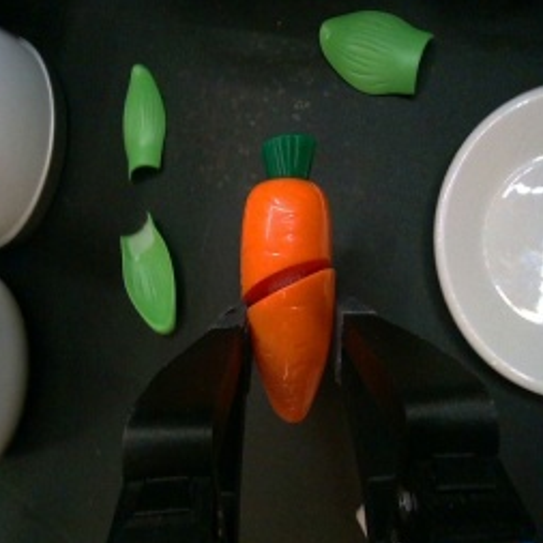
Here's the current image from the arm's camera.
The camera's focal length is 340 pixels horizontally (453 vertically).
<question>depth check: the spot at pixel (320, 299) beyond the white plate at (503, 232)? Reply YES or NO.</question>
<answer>NO</answer>
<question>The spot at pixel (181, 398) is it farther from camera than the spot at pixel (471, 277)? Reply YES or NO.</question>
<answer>NO</answer>
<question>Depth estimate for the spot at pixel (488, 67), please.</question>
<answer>about 16.7 cm</answer>
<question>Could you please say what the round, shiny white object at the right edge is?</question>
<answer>It is a white plate or shallow dish.</answer>
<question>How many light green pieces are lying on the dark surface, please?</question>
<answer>Three pieces</answer>
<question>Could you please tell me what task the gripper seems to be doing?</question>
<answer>Grasping a toy vegetable</answer>
